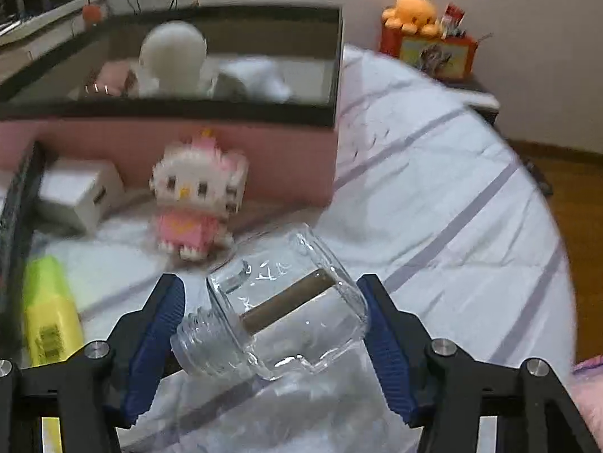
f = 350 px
Q: Suppose the picture is drawn on a screen starting at its bottom row. Which shows up first, the long black remote control at (x=2, y=320) or the pink brick doll at (x=196, y=182)?
A: The long black remote control
Q: If a fog effect that thickens with distance were added to this image, which of the long black remote control at (x=2, y=320) or the pink brick doll at (x=196, y=182) would stay more clearly visible?
A: The long black remote control
Q: Moving the center of a region of interest from the long black remote control at (x=2, y=320) over to the pink brick doll at (x=196, y=182), is the horizontal move to the left or right?
A: Right
Q: Suppose a fan blew on the small white box at (x=77, y=192) from the side that faces the centre of the picture. Which way would it get pushed, left or right?
A: Left
Q: Suppose a light puff of air blows the long black remote control at (x=2, y=320) slightly toward the camera's left. Do the long black remote control at (x=2, y=320) and the pink brick doll at (x=196, y=182) end up further apart or closer together?
A: Further apart
Q: With two side-by-side cameras at this spot, which would have the smaller pixel offset between views: the long black remote control at (x=2, y=320) or the pink brick doll at (x=196, y=182)?
A: The pink brick doll
